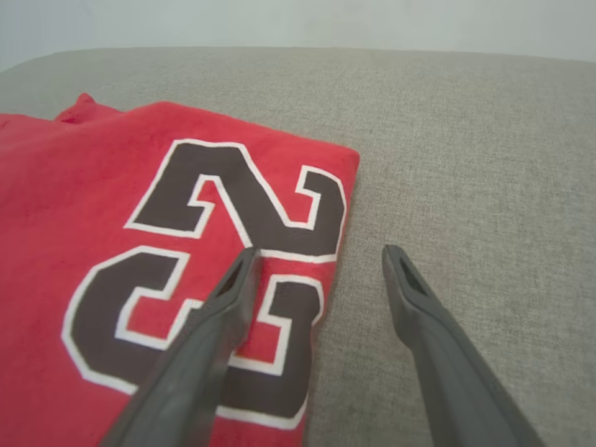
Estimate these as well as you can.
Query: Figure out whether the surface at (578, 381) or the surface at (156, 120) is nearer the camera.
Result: the surface at (578, 381)
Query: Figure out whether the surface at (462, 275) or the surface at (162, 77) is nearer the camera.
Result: the surface at (462, 275)
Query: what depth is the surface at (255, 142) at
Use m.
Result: 0.134 m
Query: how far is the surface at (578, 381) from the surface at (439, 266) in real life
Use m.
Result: 0.058 m
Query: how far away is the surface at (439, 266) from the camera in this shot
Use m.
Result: 0.118 m
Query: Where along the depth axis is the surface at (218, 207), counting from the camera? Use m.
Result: 0.118 m
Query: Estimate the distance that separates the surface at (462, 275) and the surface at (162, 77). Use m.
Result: 0.271 m
